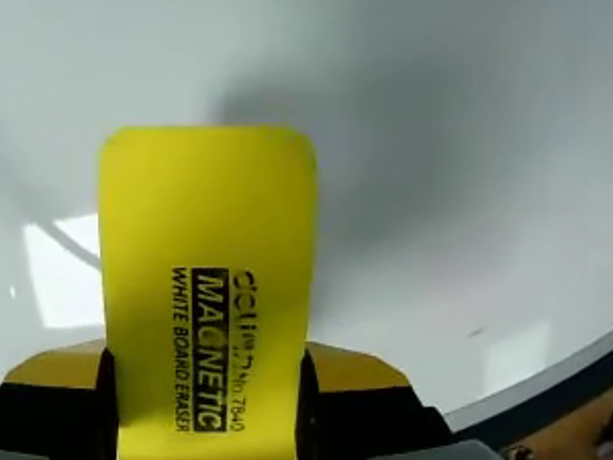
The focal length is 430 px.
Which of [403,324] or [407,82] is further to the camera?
[403,324]

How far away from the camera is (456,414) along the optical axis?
22.8cm

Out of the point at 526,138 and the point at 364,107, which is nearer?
the point at 364,107

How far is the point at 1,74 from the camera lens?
149 mm

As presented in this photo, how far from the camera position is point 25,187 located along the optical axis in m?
0.161

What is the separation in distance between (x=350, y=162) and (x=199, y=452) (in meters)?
0.133

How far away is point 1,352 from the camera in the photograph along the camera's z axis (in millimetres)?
172

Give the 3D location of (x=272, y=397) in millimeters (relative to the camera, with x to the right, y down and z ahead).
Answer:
(-6, 40, 97)

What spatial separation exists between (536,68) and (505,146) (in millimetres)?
49

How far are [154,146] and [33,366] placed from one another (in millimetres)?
56

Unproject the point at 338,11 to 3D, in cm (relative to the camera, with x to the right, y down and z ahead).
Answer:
(1.8, -9.5, 17.5)

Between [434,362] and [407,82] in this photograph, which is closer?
[407,82]

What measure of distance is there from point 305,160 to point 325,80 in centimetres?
10.1

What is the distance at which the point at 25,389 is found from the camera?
7.0 centimetres

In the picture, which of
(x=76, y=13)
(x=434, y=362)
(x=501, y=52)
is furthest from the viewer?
(x=434, y=362)

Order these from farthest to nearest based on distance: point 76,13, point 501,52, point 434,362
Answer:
point 434,362, point 501,52, point 76,13

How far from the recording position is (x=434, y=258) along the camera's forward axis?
0.204 meters

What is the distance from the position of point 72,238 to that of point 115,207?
0.353ft

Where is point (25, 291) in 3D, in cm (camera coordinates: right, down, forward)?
(-12.8, 3.4, 16.9)

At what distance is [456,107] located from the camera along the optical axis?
0.634 ft

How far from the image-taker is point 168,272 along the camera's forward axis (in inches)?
3.41

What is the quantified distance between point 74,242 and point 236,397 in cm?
11.8

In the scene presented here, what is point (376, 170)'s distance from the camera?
0.190m
